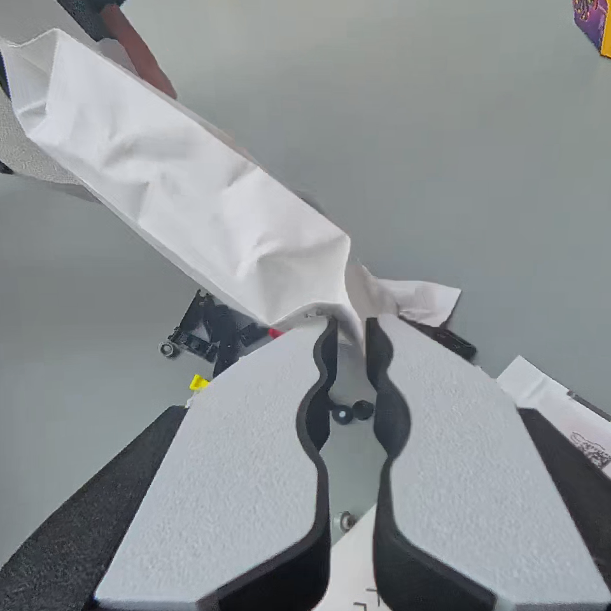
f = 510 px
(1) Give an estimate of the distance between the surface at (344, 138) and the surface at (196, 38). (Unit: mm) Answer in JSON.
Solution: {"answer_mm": 199}
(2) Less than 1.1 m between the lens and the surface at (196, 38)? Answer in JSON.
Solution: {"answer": true}
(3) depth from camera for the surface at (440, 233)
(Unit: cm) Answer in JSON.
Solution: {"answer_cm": 24.0}
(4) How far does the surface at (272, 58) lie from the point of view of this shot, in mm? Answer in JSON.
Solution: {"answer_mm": 378}
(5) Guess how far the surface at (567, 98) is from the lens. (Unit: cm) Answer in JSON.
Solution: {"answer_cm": 25.9}
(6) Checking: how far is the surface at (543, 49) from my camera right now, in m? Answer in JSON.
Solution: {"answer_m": 0.286}
